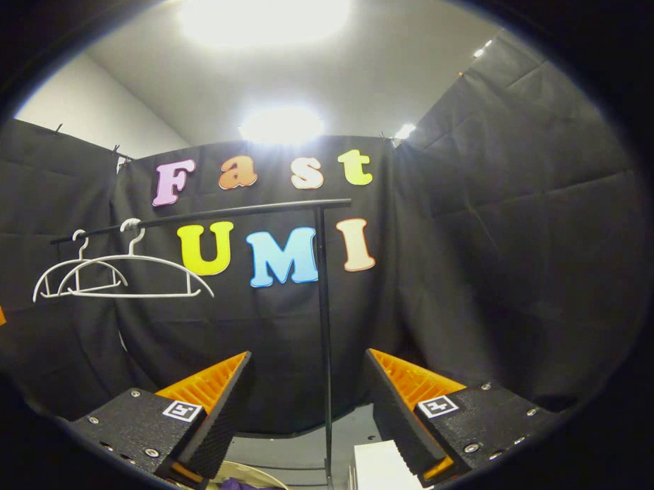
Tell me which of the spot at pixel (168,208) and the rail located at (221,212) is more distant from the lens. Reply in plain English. Seen from the camera, of the spot at pixel (168,208) and the rail located at (221,212) the further one is the spot at pixel (168,208).
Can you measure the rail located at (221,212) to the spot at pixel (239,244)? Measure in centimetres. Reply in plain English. From the rail located at (221,212) to the spot at pixel (239,244) it is 74.5 cm.
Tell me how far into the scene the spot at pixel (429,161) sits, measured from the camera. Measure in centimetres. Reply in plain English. The camera is separated from the spot at pixel (429,161) by 90.4 cm.
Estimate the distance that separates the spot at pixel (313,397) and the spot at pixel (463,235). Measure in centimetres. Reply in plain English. distance from the spot at pixel (313,397) to the spot at pixel (463,235) is roughly 112.1 cm
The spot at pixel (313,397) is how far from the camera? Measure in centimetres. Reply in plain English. From the lens, the spot at pixel (313,397) is about 93.2 cm away.
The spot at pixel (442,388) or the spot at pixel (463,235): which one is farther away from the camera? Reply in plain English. Between the spot at pixel (442,388) and the spot at pixel (463,235), the more distant from the lens is the spot at pixel (463,235).
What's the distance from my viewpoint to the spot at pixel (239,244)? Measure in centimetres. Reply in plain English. The spot at pixel (239,244) has a depth from the camera of 108.0 cm.
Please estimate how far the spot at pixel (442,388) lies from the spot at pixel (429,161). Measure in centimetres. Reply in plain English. The direct distance between the spot at pixel (442,388) and the spot at pixel (429,161) works out to 105.8 cm.
